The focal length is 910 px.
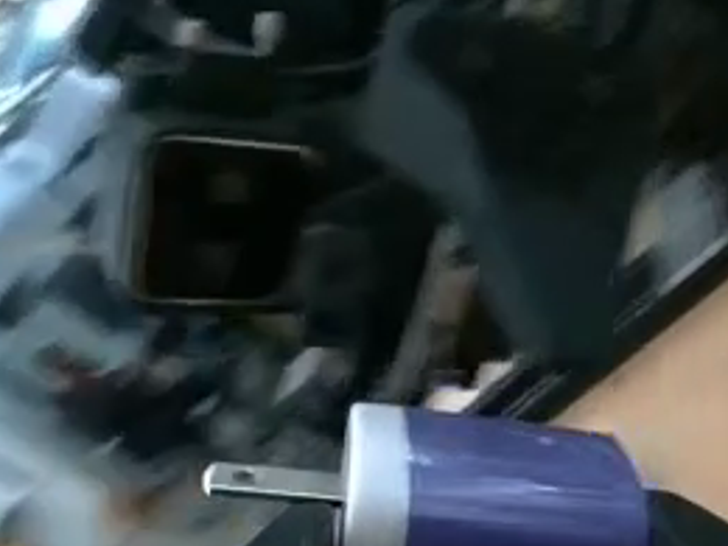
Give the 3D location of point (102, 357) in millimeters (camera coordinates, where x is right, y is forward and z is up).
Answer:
(-1350, 4719, -442)

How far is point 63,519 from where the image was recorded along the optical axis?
4.608 meters

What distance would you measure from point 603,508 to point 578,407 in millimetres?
556

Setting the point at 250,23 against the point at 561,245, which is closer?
the point at 561,245

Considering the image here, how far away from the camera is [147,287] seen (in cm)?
22.7

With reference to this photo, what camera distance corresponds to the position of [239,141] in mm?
222

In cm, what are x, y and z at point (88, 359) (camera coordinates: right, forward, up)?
(-141.6, 469.6, -45.4)

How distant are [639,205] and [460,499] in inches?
3.91

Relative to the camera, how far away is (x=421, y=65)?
17.9 centimetres

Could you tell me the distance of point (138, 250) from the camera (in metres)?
0.223

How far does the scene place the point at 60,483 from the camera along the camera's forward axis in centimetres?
461.9

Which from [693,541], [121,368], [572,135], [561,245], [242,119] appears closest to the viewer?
[693,541]

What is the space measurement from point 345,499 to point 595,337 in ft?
0.198

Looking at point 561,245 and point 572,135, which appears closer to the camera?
point 561,245

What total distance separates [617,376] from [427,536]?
55.1 cm

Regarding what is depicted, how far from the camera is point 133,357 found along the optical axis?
4771 millimetres

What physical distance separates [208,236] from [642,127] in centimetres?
10.6

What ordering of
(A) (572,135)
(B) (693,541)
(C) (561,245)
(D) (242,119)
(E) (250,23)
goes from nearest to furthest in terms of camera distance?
(B) (693,541), (C) (561,245), (A) (572,135), (D) (242,119), (E) (250,23)

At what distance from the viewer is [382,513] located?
0.094m

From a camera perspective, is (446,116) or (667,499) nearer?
(667,499)

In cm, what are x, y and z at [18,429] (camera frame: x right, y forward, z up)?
(-174.0, 456.6, -79.5)

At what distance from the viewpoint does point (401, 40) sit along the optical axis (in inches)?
7.10
